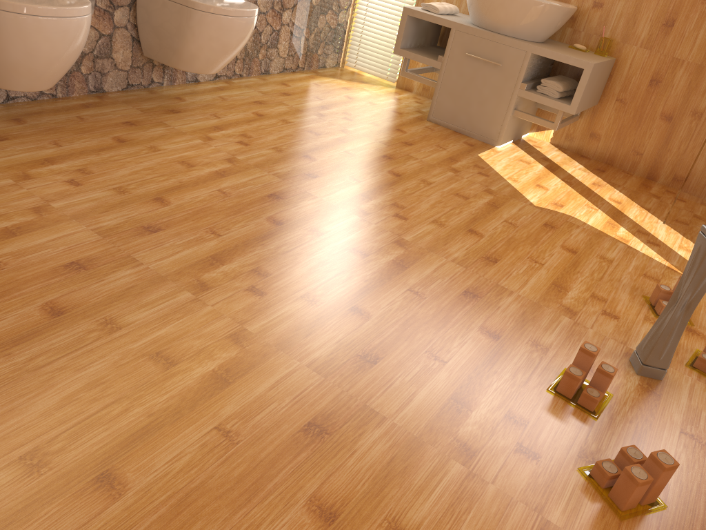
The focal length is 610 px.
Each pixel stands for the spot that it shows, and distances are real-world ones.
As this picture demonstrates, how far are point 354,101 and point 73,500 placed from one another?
3.02 meters

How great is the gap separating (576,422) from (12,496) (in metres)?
1.24

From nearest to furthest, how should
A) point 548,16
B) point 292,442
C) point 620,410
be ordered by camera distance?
point 292,442, point 620,410, point 548,16

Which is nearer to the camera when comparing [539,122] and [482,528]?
[482,528]

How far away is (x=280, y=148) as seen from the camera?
9.08 feet

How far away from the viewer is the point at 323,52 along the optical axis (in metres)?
4.16

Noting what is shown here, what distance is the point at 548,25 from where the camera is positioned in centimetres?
324

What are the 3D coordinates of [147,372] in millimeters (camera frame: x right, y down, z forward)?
(-463, 241, 1374)

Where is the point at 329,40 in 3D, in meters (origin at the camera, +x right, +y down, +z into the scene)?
(-0.16, -1.53, 4.16)

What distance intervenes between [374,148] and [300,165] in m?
0.54

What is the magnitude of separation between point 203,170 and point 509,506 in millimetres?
1684

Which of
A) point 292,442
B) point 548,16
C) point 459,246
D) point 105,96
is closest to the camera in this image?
point 292,442

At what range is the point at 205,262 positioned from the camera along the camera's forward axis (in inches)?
71.4

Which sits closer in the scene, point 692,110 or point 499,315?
point 499,315

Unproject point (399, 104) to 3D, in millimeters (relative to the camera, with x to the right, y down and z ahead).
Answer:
(294, -1014, 3867)

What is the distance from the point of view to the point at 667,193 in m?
3.38

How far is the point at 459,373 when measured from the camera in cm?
160

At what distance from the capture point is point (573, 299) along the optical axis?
208 cm

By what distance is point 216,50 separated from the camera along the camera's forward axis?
2.77 m

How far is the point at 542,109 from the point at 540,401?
2.64 m

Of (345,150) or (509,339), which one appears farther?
(345,150)

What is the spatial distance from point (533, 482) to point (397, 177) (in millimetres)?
1674

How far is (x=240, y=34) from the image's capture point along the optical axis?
277 centimetres
